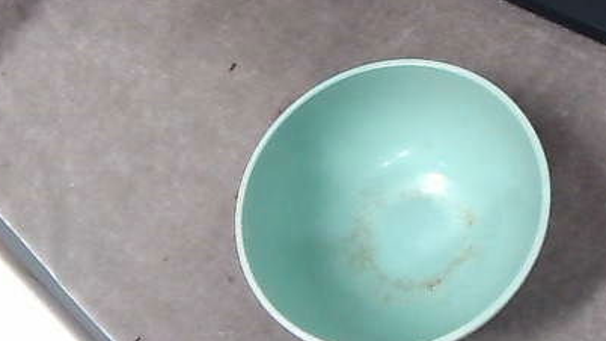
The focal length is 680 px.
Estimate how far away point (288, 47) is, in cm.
36.5
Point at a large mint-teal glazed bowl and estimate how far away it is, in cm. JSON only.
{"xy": [395, 195], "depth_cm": 31.2}
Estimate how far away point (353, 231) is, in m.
0.315
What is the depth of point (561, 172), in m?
0.291
